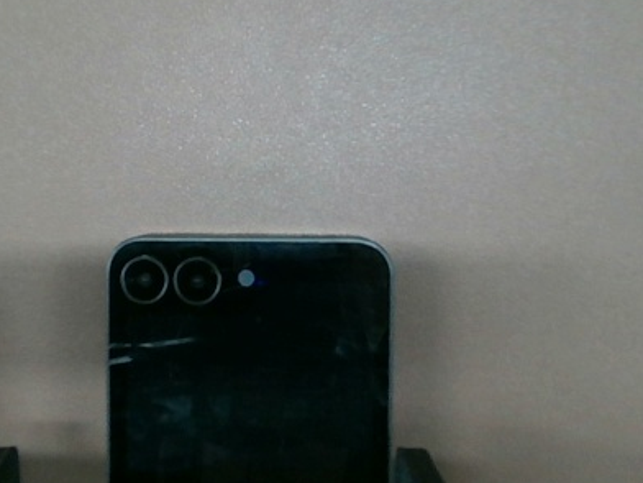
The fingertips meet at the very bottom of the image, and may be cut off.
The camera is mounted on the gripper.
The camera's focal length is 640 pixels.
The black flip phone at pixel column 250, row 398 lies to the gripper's right.
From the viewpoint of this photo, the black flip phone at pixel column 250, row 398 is 0.159 m away.
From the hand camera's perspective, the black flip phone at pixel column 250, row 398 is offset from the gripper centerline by 0.019 m up.
